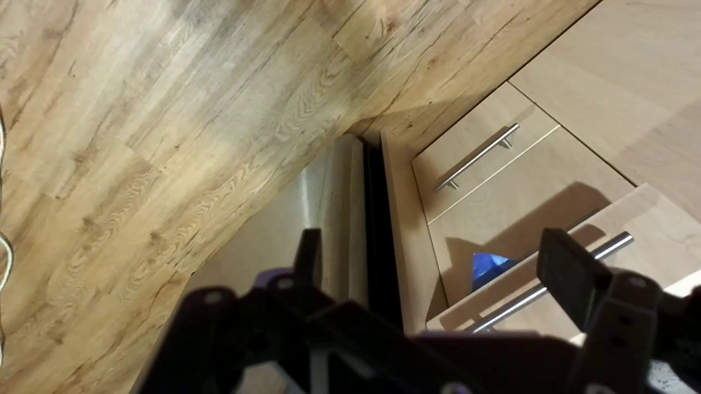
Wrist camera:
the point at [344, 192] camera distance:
77.7 cm
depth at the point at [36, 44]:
99.6 cm
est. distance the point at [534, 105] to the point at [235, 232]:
91.9 cm
